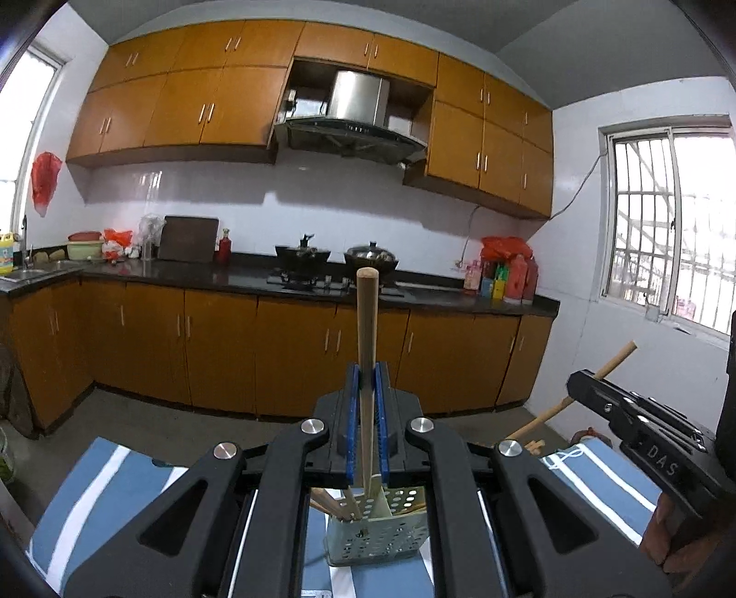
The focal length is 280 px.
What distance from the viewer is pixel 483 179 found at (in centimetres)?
161.7

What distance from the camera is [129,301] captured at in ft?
3.55

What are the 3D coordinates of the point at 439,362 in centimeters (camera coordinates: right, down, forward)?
(41.7, 36.6, 157.1)

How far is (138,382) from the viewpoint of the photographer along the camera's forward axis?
1.18 metres

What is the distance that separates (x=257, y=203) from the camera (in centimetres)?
168.0

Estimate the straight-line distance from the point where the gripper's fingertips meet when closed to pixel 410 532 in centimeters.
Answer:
27.4

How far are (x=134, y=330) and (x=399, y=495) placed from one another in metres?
1.51

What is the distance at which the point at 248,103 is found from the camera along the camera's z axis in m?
1.20

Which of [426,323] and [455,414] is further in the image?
[455,414]

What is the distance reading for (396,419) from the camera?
3.25 inches

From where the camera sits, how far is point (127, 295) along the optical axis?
107.4 cm

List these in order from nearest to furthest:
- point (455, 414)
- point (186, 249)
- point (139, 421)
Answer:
point (139, 421) → point (186, 249) → point (455, 414)

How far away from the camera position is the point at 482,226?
2085 mm

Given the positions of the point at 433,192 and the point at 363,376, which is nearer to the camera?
the point at 363,376

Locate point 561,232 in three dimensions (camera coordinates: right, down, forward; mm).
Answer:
(1446, -495, 1713)

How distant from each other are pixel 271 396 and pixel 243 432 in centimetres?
26.0

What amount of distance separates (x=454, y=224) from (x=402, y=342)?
3.504ft

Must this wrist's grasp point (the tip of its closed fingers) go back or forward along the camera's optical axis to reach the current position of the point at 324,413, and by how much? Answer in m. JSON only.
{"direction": "back", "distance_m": 0.043}

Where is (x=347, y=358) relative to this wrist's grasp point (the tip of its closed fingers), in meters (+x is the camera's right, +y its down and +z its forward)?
(-0.102, 0.272, 1.301)

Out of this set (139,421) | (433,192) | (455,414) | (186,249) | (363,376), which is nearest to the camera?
(363,376)

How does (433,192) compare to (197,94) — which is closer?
(197,94)

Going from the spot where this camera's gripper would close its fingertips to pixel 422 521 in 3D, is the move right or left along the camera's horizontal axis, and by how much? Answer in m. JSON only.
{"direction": "right", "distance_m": 0.063}

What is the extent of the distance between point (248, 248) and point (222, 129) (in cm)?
79.4

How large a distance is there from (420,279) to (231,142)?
1.54 m

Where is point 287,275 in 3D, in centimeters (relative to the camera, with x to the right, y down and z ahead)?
(-44.4, -12.7, 154.0)

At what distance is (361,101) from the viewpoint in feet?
4.59

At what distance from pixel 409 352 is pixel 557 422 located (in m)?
1.28
